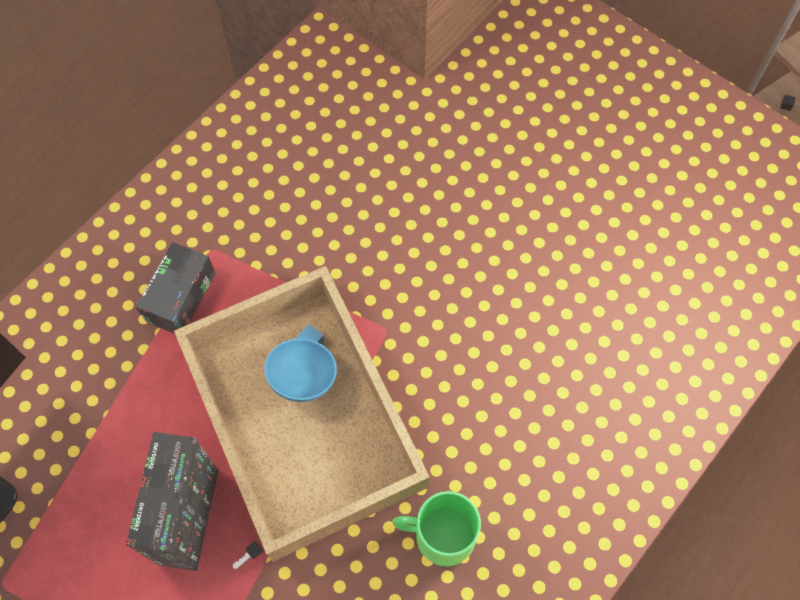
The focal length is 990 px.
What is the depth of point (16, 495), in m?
1.53
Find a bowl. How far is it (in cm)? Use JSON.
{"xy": [300, 370], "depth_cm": 157.7}
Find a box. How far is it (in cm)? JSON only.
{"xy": [173, 502], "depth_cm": 133.0}
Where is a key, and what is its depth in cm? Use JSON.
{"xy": [250, 553], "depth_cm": 149.3}
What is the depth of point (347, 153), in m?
1.77
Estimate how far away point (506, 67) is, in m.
1.84
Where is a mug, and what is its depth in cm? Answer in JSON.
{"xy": [444, 528], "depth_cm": 150.7}
